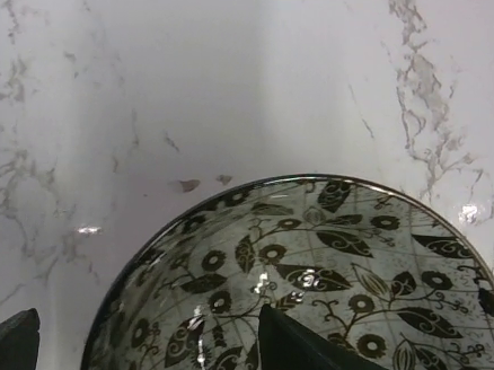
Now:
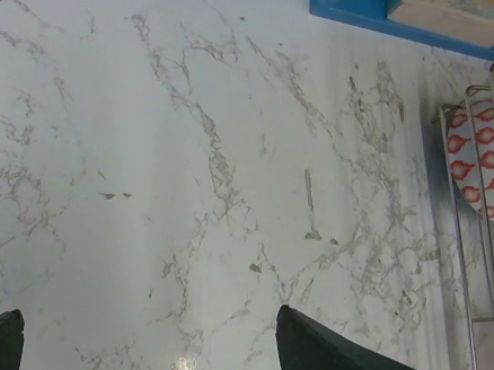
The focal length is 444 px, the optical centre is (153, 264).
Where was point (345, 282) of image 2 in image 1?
out of view
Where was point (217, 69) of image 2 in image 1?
out of view
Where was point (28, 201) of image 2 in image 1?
[37, 215]
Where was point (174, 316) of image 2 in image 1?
out of view
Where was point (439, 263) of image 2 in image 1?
out of view
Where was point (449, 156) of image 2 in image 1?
out of view
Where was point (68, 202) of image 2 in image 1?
[110, 208]
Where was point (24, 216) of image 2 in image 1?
[32, 245]
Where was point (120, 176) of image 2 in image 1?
[208, 141]
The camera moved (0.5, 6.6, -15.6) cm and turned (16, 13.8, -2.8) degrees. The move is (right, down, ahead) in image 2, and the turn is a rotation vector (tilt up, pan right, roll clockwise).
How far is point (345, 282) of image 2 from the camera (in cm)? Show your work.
Match in image 1: out of view, so can't triangulate
Depth by eye ≈ 36.8 cm
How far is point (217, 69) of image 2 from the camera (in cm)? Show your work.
Match in image 1: out of view, so can't triangulate
Depth by eye ≈ 35.8 cm
